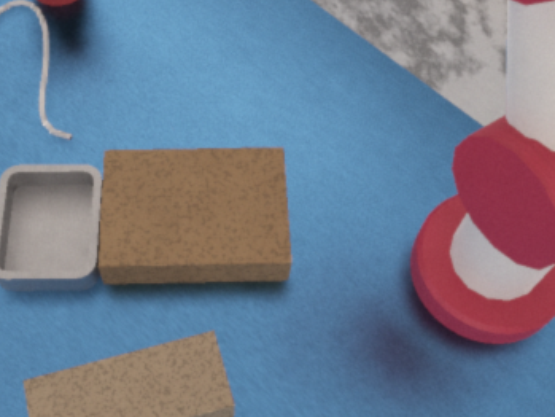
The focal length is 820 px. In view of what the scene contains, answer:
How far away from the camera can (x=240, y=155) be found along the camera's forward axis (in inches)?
29.24

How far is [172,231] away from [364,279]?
17.8 centimetres

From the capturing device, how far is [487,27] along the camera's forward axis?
1080 millimetres

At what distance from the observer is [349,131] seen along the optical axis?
81.1 cm

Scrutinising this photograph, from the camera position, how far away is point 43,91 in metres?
0.803

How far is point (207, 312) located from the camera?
718 millimetres

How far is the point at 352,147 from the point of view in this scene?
31.62 inches

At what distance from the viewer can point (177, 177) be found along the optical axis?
72.8 cm

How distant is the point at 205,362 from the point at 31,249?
0.693 feet

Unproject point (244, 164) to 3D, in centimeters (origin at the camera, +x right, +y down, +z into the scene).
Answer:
(-3.0, -3.9, 73.9)

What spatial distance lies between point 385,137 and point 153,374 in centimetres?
33.7

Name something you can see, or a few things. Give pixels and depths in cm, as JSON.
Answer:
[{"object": "box", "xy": [194, 215], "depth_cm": 71.3}, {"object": "tray", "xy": [46, 228], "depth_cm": 74.0}]

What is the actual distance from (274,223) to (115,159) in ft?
0.509

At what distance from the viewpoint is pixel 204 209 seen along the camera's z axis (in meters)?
0.716

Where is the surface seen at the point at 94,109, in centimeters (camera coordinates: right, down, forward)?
(-18.2, -9.9, 80.4)
